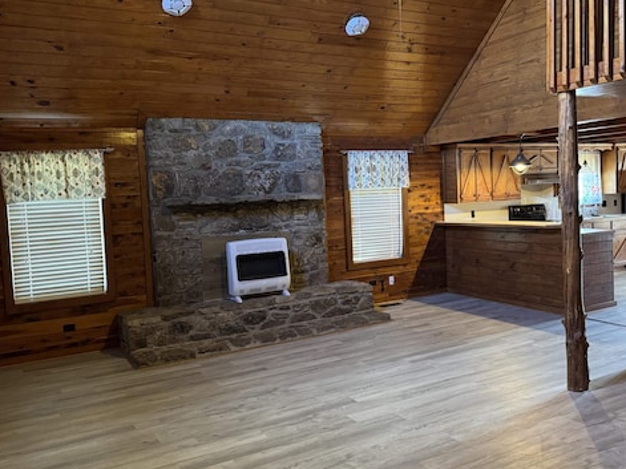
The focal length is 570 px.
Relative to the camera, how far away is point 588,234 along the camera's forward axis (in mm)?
6654

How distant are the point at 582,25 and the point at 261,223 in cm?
426

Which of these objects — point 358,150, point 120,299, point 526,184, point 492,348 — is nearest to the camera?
point 492,348

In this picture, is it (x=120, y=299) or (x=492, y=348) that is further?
(x=120, y=299)

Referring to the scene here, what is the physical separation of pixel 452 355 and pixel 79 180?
13.9 feet

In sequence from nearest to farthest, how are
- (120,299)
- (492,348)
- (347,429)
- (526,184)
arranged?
(347,429), (492,348), (120,299), (526,184)

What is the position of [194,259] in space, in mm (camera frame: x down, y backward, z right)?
(292, -6749, -1368)

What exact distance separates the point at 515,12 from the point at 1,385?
652cm

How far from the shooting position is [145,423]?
422cm

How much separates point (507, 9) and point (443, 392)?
14.9 ft

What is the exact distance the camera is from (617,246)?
30.7ft

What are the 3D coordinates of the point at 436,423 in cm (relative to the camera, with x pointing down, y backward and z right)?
(128, -385, 84)

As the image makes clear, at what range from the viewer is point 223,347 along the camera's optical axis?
6014 millimetres

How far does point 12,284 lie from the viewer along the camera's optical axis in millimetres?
6035

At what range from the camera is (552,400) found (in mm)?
4099

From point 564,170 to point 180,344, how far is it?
3976 mm

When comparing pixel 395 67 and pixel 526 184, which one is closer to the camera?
pixel 395 67

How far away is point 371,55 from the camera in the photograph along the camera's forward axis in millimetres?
6522

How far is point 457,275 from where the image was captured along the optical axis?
27.6 ft

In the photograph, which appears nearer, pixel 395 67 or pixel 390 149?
pixel 395 67

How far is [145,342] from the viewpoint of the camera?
5827 millimetres

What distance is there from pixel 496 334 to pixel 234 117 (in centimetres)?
389

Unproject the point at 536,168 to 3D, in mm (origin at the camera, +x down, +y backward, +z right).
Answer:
(-1047, -8824, 3516)
